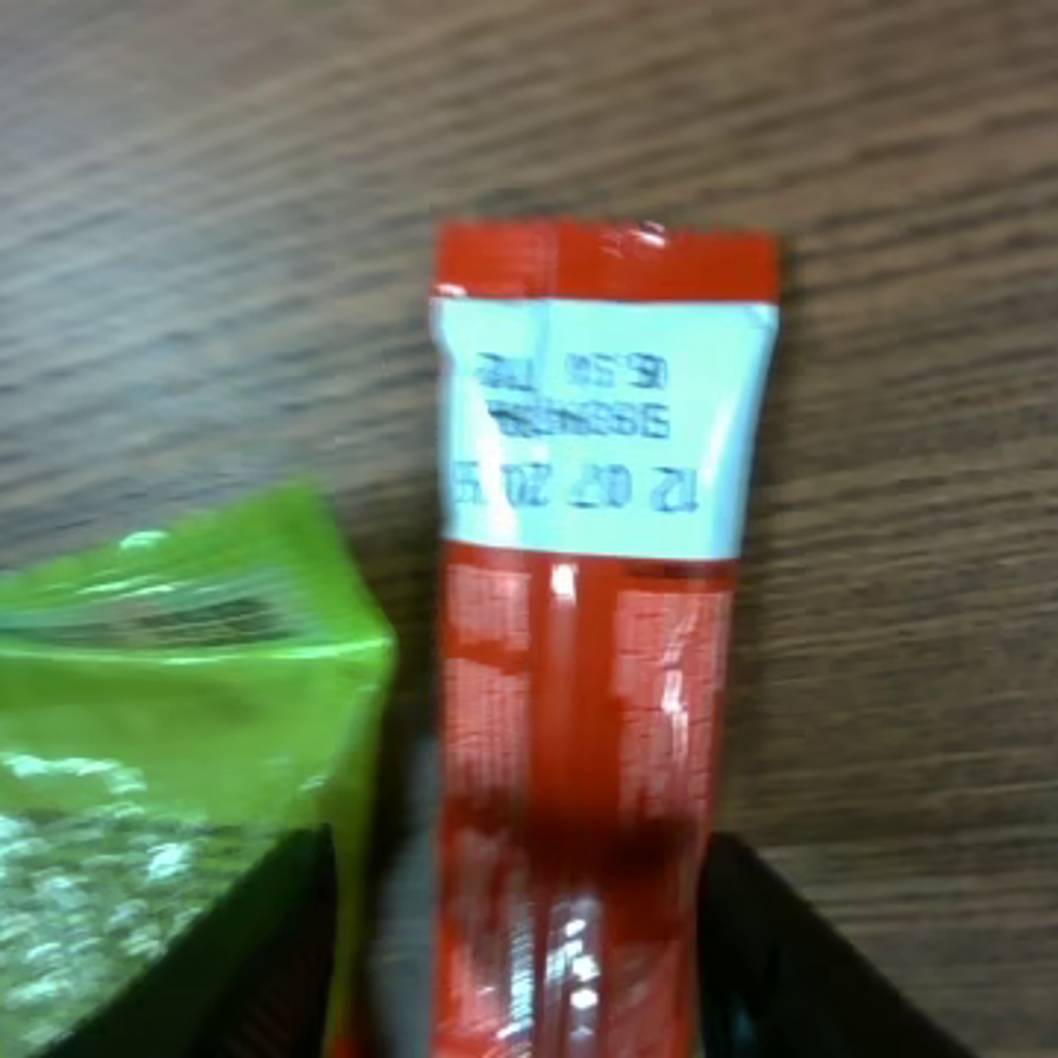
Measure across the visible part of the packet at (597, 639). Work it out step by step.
Physical size: about 2.9 cm
Edges: (442, 639), (727, 639)
Apparent size = 727 - 442 = 285 px
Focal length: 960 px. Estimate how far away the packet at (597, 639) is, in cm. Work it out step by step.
Distance = focal length * physical size / apparent size = 960 * 2.9 / 285 = 9.8 cm
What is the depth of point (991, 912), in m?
0.100
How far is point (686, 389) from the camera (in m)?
0.091
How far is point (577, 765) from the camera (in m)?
0.096
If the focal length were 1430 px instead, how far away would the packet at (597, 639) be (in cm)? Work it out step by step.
Distance = focal length * physical size / apparent size = 1430 * 2.9 / 285 = 14.6 cm
